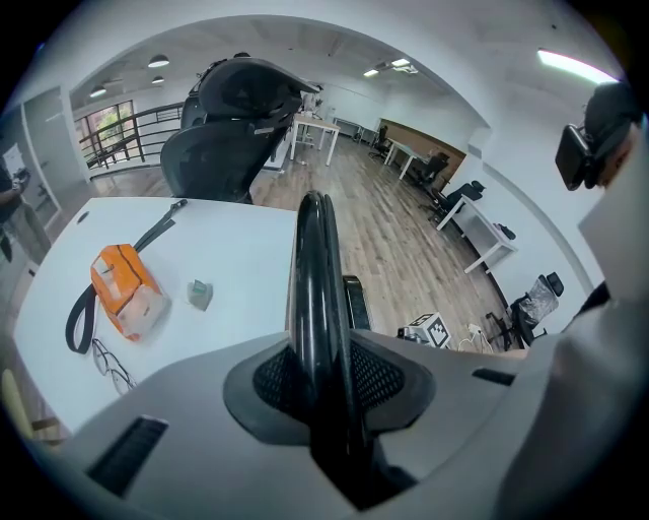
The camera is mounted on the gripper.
Query: Where in the image do you see any backrest, and how far from the camera (in meters)?
Result: 215,158, 0.33 m
